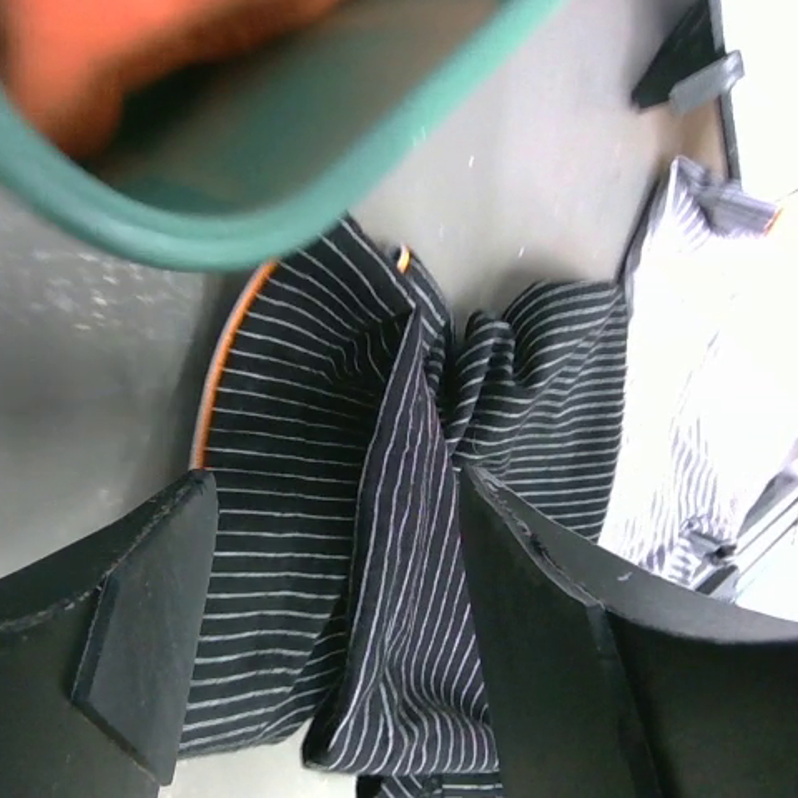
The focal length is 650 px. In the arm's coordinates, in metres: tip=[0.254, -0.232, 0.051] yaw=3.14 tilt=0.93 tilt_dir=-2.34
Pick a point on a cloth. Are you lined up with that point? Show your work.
Cloth: at (346, 414)
Spot straight below the gripper: (270, 457)
Gap right in the picture ≈ 0.025 m
Gap up in the picture ≈ 0.007 m
Picture right, in the arm's axes = (cos(yaw), sin(yaw)) = (cos(3.14), sin(3.14)) = (-1.000, 0.002)
Picture up, in the arm's axes = (-sin(yaw), cos(yaw)) = (-0.002, -1.000)
Move = gap right · picture right + gap up · picture up = 0.025 · (-1.000, 0.002) + 0.007 · (-0.002, -1.000) = (-0.025, -0.007) m
Goal = tip + move = (0.254, -0.232) + (-0.025, -0.007) = (0.229, -0.239) m
Distance to move = √((-0.025)² + (-0.007)²) = 0.026 m
Lined up (within 0.02 m)? 0.026 ≥ 0.02, so no
